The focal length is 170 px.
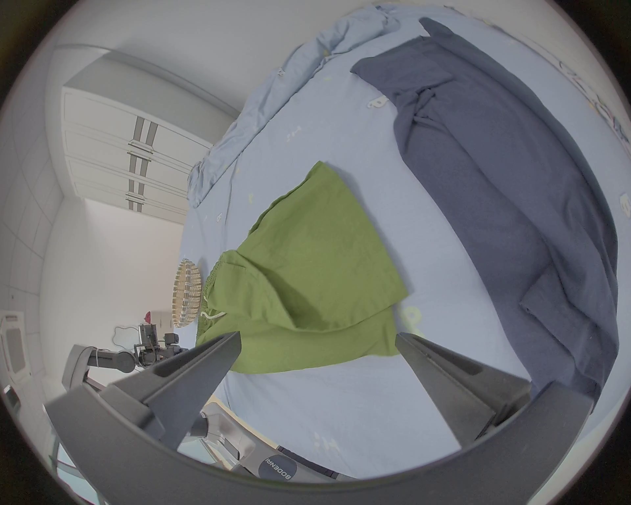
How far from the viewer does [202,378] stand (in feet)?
0.170

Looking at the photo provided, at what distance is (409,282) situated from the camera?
0.537 ft

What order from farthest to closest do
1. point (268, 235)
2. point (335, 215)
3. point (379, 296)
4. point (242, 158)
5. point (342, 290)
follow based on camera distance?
1. point (242, 158)
2. point (268, 235)
3. point (335, 215)
4. point (342, 290)
5. point (379, 296)

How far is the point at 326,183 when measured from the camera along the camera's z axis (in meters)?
0.250

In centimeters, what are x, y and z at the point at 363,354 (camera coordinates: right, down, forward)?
(5.4, 11.4, 16.9)

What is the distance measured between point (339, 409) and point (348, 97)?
0.553 m

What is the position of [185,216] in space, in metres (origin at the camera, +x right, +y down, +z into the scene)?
(-1.694, -0.466, 1.865)

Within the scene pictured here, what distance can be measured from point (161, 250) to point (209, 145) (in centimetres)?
205.7

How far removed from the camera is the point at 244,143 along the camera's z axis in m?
0.585

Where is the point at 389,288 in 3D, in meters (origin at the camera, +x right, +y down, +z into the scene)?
(0.079, 0.038, 0.169)

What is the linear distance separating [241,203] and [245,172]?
0.135 m

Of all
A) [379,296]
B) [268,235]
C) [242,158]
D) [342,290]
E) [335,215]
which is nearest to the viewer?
[379,296]

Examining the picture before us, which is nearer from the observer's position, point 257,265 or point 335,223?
point 335,223

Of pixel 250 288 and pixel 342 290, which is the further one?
pixel 250 288

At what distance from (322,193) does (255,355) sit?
290 millimetres

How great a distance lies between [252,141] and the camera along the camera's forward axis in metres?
0.564

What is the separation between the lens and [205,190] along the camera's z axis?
2.633 feet

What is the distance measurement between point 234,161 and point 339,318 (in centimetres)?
74.4

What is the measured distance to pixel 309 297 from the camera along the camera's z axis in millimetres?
230

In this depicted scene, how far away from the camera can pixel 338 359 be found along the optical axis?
0.182m

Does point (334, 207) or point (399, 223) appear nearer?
point (399, 223)

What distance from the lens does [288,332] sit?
0.233 metres

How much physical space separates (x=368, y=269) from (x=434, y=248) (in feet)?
0.245
